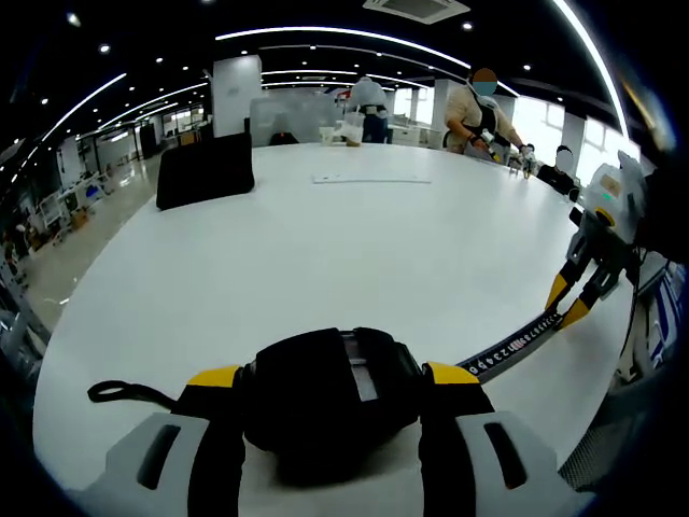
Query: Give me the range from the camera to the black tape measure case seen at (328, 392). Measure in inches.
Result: 2.7 in
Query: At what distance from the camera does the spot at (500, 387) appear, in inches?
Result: 5.4 in
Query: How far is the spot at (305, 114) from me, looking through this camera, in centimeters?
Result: 98.6 cm
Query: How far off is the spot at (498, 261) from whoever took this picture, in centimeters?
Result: 27.8 cm
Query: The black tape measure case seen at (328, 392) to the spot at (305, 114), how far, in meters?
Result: 1.228 m
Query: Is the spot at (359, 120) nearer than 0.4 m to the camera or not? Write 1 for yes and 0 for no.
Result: 0
